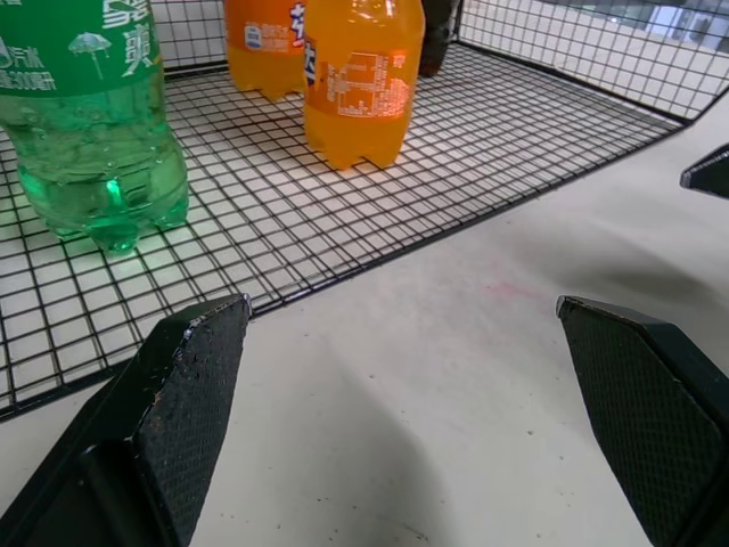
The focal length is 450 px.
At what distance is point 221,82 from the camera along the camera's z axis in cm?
34.9

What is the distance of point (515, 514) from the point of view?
0.395 feet

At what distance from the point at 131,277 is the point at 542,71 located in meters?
0.416

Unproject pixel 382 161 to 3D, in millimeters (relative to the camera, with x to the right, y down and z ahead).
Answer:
(10, -66, 259)

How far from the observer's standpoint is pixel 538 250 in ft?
0.704

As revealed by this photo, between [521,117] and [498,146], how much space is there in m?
0.061

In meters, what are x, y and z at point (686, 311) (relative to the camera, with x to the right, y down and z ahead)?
(0.137, 0.016, 0.189)

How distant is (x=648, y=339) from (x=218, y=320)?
75 mm

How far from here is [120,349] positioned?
15.3cm

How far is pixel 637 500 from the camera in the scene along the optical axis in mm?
73

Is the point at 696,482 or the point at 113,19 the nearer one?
the point at 696,482

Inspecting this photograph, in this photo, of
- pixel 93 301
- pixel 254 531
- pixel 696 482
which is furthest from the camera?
pixel 93 301

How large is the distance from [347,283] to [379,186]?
8.4cm

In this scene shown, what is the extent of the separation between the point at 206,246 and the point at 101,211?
1.69 inches

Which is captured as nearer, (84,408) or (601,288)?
(84,408)

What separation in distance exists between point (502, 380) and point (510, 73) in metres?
0.362

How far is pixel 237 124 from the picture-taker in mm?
296

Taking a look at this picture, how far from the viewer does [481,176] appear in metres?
0.268

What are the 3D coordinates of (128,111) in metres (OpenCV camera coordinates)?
(-0.084, -0.059, 0.159)

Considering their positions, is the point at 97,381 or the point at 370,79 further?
the point at 370,79

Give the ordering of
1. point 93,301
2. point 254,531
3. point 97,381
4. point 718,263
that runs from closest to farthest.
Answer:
1. point 254,531
2. point 97,381
3. point 93,301
4. point 718,263

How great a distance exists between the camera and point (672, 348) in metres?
0.069

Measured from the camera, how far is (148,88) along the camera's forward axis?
16.3cm
